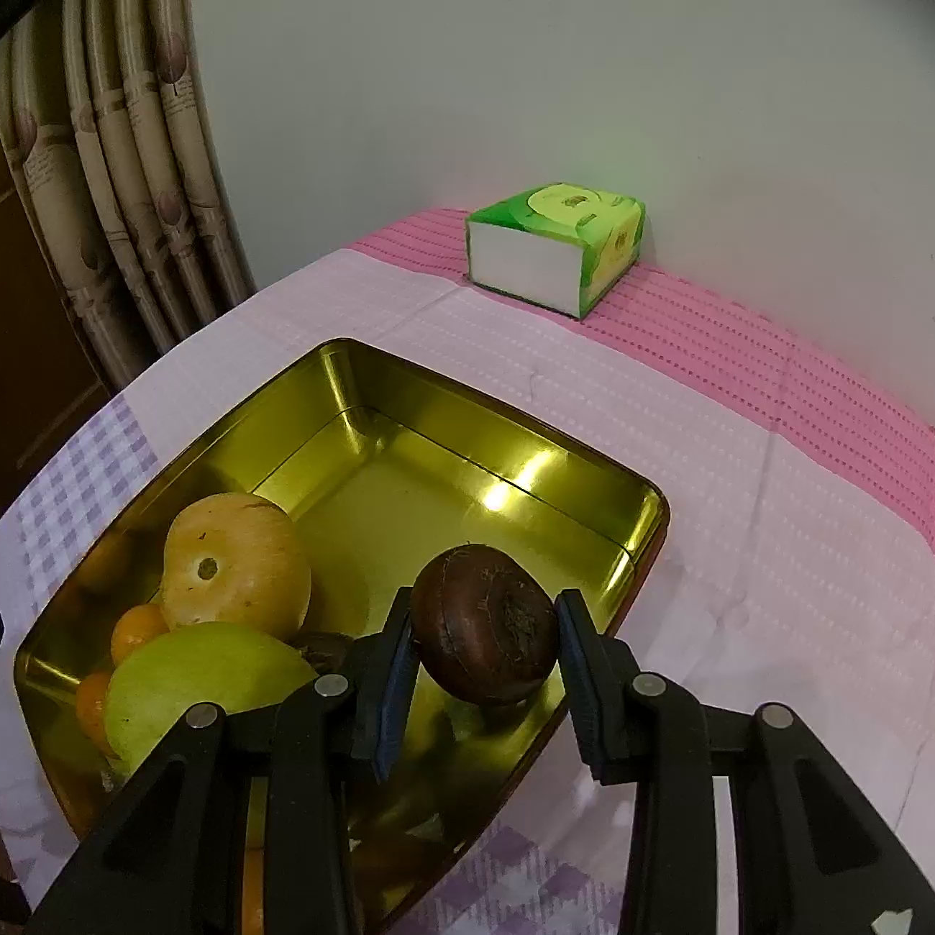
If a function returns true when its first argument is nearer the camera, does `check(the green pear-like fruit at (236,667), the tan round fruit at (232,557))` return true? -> Yes
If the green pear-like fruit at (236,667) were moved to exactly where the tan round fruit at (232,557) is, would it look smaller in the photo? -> Yes
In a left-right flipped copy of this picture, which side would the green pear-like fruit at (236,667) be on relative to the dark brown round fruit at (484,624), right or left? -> Right
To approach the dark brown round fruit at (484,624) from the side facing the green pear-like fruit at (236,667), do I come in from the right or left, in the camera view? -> Left
